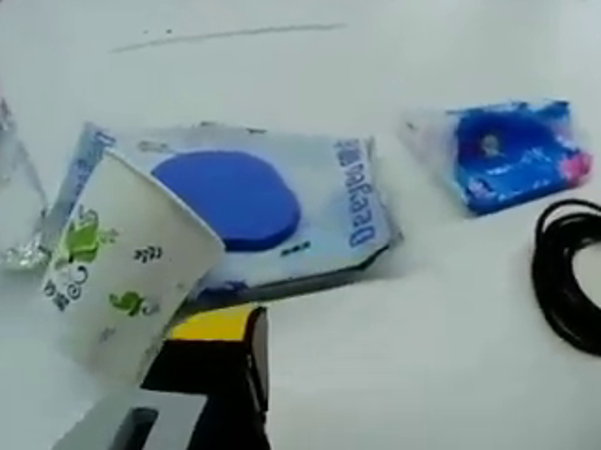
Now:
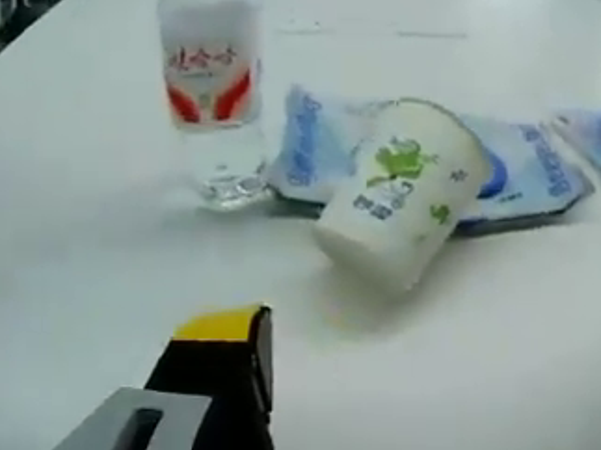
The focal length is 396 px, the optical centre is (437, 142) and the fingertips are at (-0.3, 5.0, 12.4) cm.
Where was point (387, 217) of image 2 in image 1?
[66, 308]
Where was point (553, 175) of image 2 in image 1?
[357, 217]
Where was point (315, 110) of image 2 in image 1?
[107, 148]
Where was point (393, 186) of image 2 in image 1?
[70, 271]
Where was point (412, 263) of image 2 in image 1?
[107, 358]
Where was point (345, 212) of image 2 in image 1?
[42, 297]
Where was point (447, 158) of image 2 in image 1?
[131, 234]
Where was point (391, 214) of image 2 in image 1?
[69, 305]
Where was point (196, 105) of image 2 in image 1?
out of view
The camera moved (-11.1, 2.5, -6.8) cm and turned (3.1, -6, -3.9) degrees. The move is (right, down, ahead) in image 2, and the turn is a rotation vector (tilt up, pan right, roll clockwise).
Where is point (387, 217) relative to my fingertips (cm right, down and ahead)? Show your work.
Match in image 1: (66, 308)
Lens distortion: too large to triangulate
Estimated depth ≈ 16.7 cm
Right of the camera = (x - centre x) × depth / focal length = (387 - 437) × 16.7 / 396 = -2.1 cm
Down from the camera = (y - centre y) × depth / focal length = (217 - 142) × 16.7 / 396 = 3.2 cm
From the fingertips = (right, down, depth) - fingertips = (-2.1, 3.2, 16.7) - (-0.3, 5.0, 12.4) = (-1.8, -1.8, 4.3) cm
Is that point where the fingertips would close? no
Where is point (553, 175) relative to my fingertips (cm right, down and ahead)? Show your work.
Match in image 1: (357, 217)
Lens distortion: small
Corrected for the turn = (357, 217) rotated by (-3.1, 6, 3.9) degrees = (393, 234)
Shift in x = 393 - 553 = -160 px
Pixels from centre = 393 - 437 = -44 px
Depth = (focal length × move right - pixels from centre × move ahead) / shift = (396 × (-11.1) - (-44) × (-6.8)) / (-160) = (-4395.6 - 299.2) / (-160) = -4694.8 / (-160) = 29.3 cm
Right of the camera ≈ 8.9 cm
Down from the camera ≈ 2.5 cm
From the fingertips = (right, down, depth) - fingertips = (8.9, 2.5, 29.3) - (-0.3, 5.0, 12.4) = (9.2, -2.5, 16.9) cm
Is that point where the fingertips would close? no
